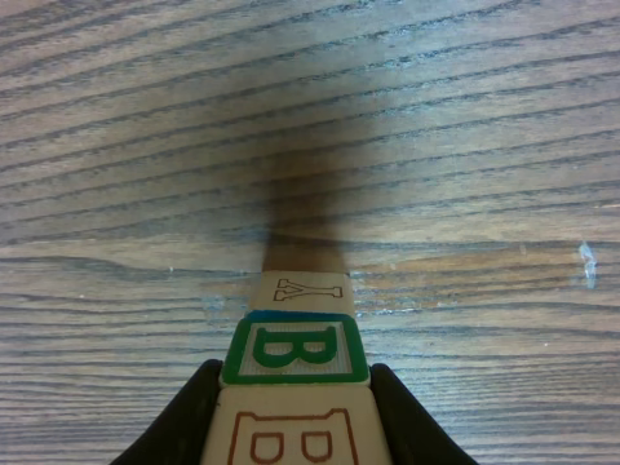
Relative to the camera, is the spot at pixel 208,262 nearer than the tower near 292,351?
No
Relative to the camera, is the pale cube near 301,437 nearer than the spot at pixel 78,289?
Yes
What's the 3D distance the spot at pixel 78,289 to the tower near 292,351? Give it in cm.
9.5 centimetres
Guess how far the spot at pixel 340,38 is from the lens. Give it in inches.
4.8 inches
